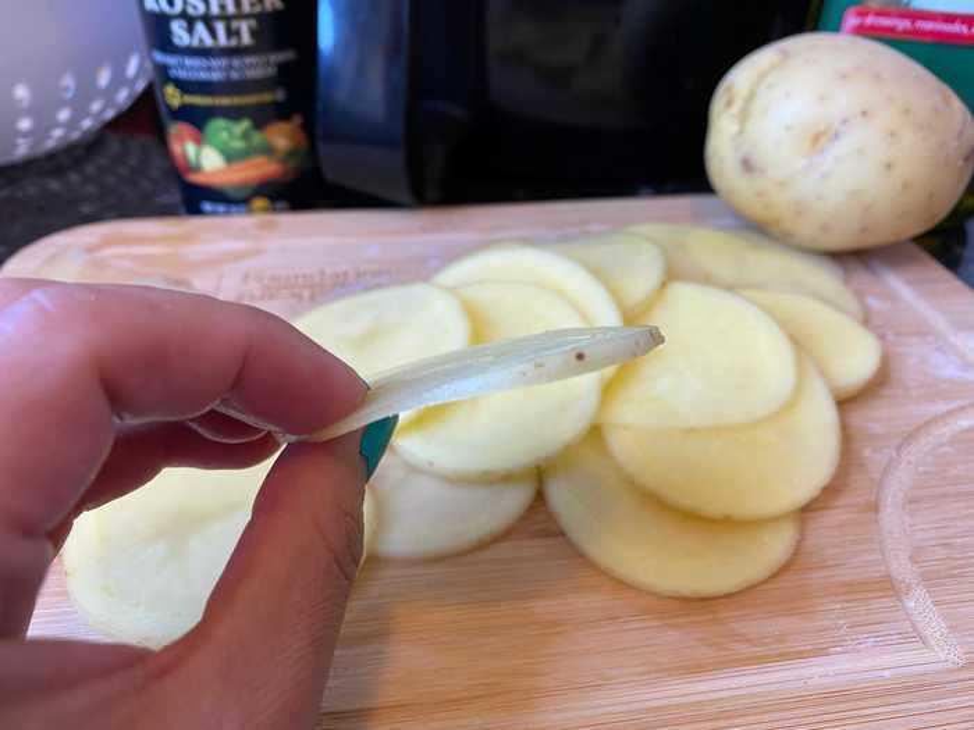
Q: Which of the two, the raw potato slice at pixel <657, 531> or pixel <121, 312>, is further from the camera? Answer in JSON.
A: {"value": "raw potato slice at pixel <657, 531>"}
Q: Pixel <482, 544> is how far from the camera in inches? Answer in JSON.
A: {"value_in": 13.0}
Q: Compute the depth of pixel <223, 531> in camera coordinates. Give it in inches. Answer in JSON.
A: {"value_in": 12.7}
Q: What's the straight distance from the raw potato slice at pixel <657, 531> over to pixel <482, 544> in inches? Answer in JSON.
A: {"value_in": 1.8}
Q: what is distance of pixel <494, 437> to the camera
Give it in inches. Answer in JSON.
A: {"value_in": 13.5}
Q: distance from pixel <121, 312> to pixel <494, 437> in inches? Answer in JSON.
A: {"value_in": 5.0}
